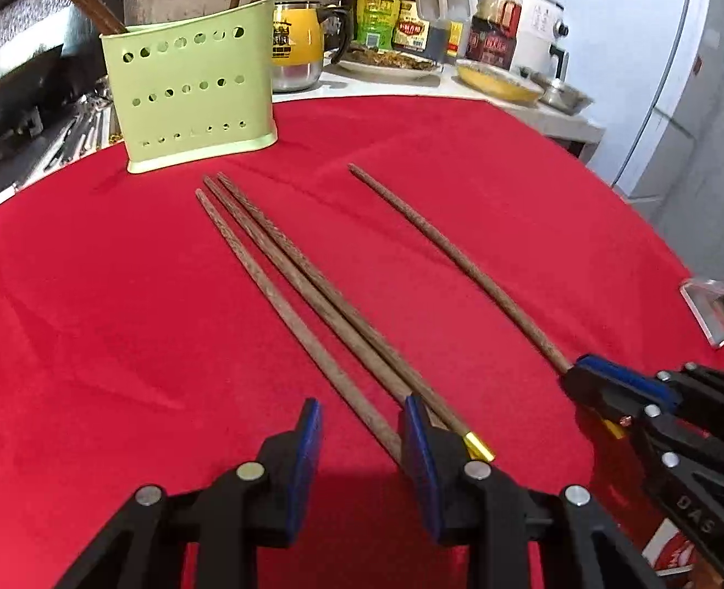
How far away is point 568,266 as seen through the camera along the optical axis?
0.684 feet

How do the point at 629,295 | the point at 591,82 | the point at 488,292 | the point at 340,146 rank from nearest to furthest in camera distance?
the point at 488,292 < the point at 629,295 < the point at 340,146 < the point at 591,82

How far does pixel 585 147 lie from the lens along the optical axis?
0.700m

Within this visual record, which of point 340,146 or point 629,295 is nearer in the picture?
point 629,295

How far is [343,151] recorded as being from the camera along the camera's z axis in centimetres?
26.9

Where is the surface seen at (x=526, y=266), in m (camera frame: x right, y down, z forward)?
(0.106, -0.020, 0.200)

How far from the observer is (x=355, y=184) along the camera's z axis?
235mm

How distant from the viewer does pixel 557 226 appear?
9.44 inches

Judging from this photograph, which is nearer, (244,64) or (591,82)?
(244,64)

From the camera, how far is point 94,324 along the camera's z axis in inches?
5.48

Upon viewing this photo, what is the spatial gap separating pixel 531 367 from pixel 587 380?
0.031 m

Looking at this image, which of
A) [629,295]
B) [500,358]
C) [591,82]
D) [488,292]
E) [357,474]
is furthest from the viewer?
[591,82]

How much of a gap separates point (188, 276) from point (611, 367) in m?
0.222

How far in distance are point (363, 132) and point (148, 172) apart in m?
0.199

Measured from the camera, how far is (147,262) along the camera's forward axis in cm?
17.0

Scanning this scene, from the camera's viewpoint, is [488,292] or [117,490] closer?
[117,490]

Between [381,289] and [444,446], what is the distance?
0.323 ft

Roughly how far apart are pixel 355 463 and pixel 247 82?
0.266m

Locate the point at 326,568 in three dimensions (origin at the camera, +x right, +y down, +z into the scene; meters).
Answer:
(-0.012, 0.094, 0.088)

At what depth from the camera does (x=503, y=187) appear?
0.264m

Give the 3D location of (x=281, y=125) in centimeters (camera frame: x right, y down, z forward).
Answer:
(-7.9, -16.9, 30.0)

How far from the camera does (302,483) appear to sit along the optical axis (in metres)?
0.078

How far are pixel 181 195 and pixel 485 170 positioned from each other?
0.252 meters
